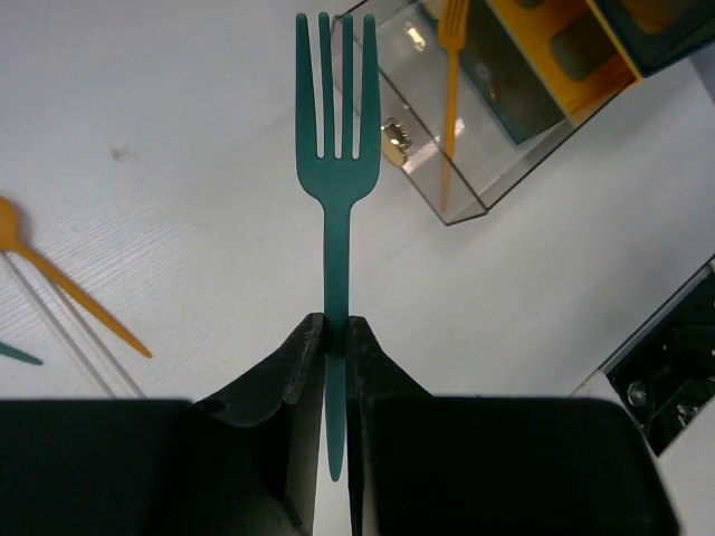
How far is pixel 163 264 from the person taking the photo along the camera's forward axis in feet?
1.20

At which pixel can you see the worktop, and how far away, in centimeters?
(168, 144), 37.2 centimeters

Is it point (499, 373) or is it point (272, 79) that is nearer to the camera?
point (272, 79)

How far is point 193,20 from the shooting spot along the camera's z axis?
0.38 meters

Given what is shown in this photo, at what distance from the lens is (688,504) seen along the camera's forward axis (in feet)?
1.61

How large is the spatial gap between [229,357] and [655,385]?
1.504 feet

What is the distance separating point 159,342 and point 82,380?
0.209 feet

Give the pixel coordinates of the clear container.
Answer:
(475, 179)

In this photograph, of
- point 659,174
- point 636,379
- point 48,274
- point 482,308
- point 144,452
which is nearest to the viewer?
point 144,452

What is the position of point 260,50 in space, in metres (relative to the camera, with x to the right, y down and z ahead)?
(-0.084, -0.206, 0.397)

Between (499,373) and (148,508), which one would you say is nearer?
(148,508)

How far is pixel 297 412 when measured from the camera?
86mm

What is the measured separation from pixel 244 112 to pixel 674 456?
1.941 feet

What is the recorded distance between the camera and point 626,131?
50.2cm

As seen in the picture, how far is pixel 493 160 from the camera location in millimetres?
453

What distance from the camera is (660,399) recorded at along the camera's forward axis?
1.588ft

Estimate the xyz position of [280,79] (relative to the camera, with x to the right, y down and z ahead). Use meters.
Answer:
(-0.066, -0.180, 0.400)

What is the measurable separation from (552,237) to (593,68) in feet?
0.55

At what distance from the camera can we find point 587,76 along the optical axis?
37.4cm
